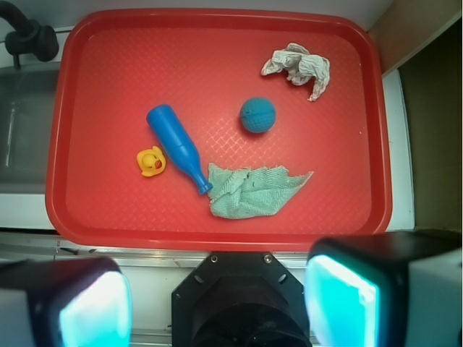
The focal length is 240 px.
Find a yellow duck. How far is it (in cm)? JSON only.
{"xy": [151, 160], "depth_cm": 28.2}
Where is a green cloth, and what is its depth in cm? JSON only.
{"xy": [253, 191], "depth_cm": 27.9}
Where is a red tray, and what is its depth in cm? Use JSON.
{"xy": [129, 66], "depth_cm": 30.2}
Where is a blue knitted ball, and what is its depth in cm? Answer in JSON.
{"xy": [257, 115], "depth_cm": 26.9}
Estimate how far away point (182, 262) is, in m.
0.274
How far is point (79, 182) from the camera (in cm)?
28.8
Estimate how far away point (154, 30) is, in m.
0.308
